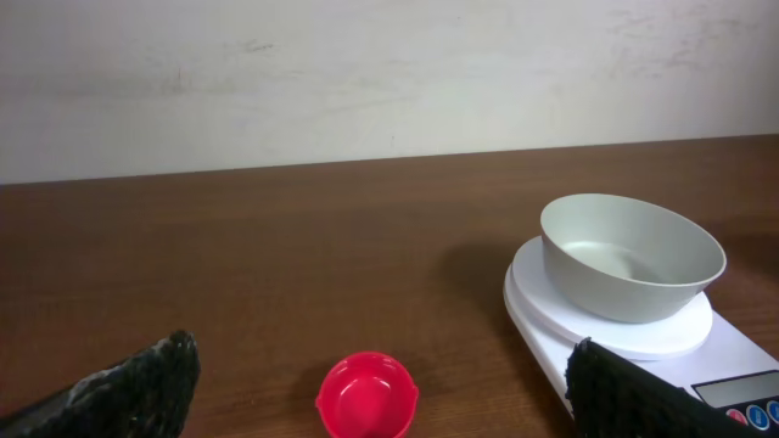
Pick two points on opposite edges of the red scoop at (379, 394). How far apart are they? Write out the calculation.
Real size ≈ 6.1 cm
Edge pixels: (318, 394), (419, 394)
Size in the image = 419 − 318 = 101 px
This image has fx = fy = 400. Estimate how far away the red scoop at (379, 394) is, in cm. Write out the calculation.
Depth = focal length × real size ÷ size in the image = 400 × 6.1 ÷ 101 = 24.2 cm
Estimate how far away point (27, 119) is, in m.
0.524
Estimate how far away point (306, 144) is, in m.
0.604
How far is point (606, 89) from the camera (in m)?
0.637
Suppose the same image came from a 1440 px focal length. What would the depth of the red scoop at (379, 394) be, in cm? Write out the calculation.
Depth = focal length × real size ÷ size in the image = 1440 × 6.1 ÷ 101 = 87.0 cm
